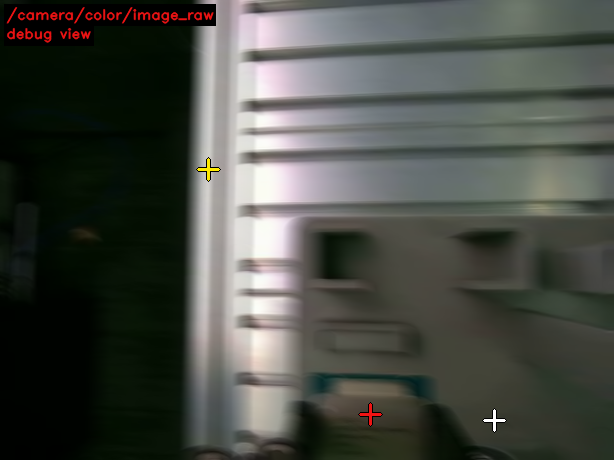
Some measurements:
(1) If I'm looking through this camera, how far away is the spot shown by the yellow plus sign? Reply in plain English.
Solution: Looks like 27.2 centimeters.
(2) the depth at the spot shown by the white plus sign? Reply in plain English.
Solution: Looks like 25.6 centimeters.
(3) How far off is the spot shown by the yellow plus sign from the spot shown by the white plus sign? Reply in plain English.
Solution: They're about 26.4 centimeters apart.
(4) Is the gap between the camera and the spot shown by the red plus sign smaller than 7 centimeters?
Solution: nope
